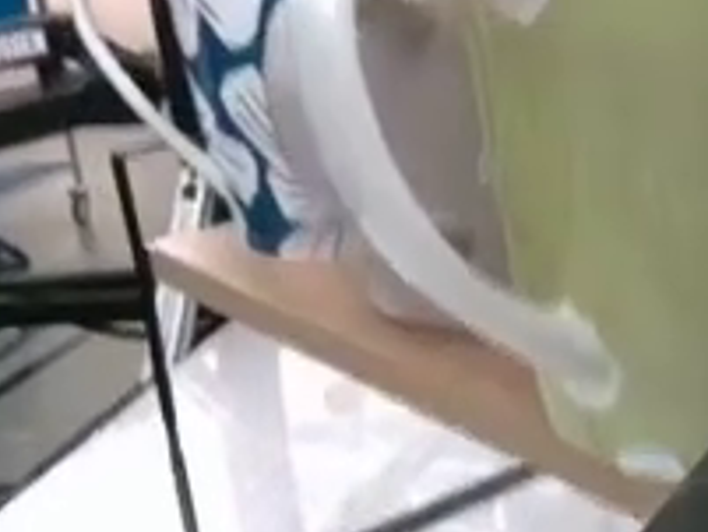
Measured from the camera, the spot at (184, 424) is 0.626 m away.
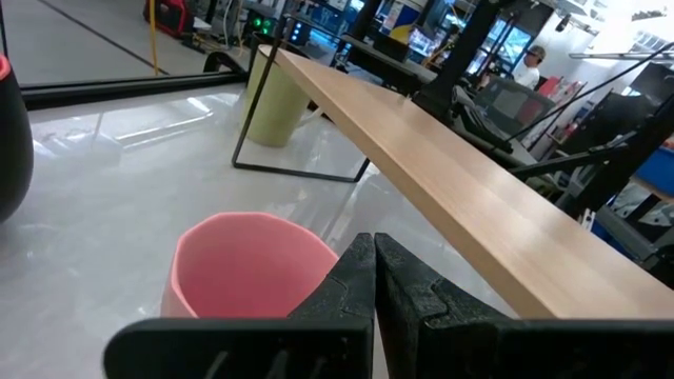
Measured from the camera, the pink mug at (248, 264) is 0.205 m away.
